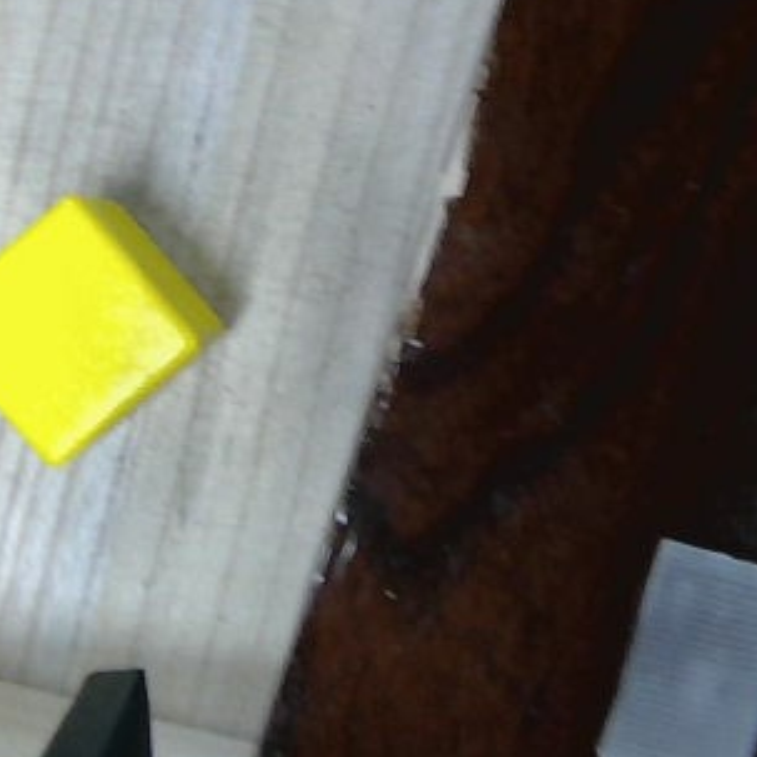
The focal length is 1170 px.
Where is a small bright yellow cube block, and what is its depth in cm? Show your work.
Location: (81, 318)
Edges: (7, 246), (141, 401)
Apparent size = sqrt((141 - 7)**2 + (401 - 246)**2) = 205 px
Actual size ~ 4.9 cm
Depth = focal length * actual size / apparent size = 1170 * 4.9 / 205 = 28.0 cm
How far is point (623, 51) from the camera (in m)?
0.234
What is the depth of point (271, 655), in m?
0.343
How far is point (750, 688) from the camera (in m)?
0.253
